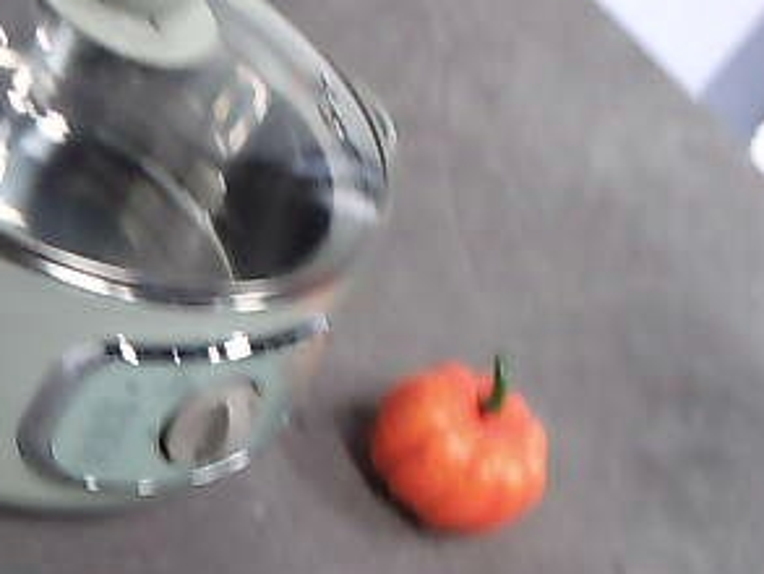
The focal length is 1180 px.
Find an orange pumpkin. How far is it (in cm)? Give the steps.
Position in the image: (460, 447)
Edge pixels: (422, 375), (498, 526)
Size in pixels = sqrt((498 - 422)**2 + (526 - 375)**2) = 169 px
Physical size ~ 7.8 cm
Depth = focal length * physical size / size in pixels = 1180 * 7.8 / 169 = 54.5 cm
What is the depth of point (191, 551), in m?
0.49
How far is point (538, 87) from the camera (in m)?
0.93
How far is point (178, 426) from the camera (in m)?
0.41
